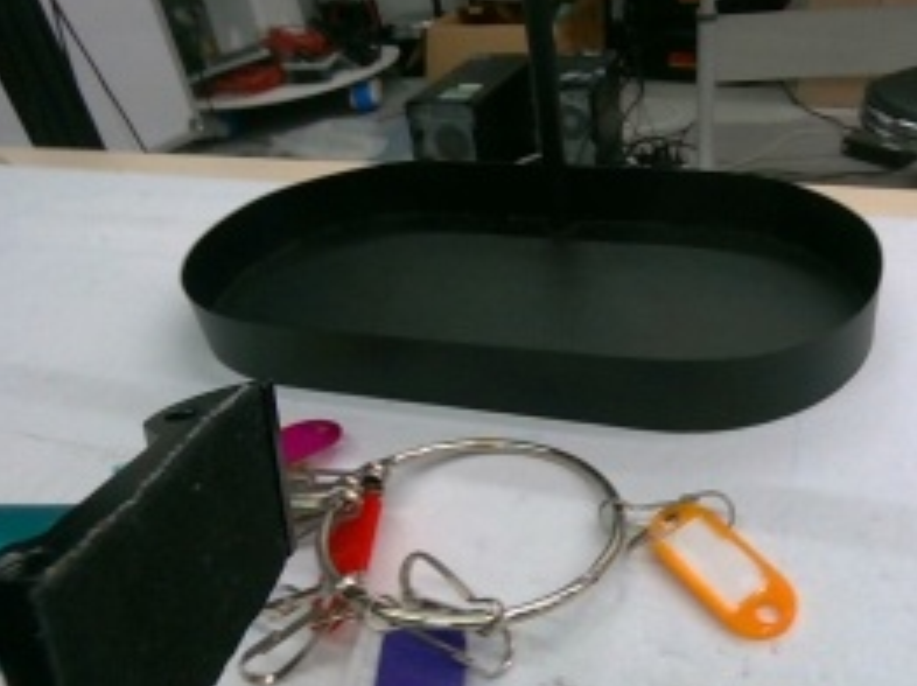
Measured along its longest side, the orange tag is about 0.047 m.
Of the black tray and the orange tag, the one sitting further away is the black tray.
